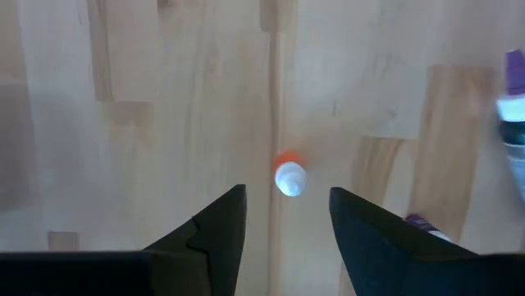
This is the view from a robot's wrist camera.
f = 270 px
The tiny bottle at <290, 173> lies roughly 0.044 metres from the fingertips.
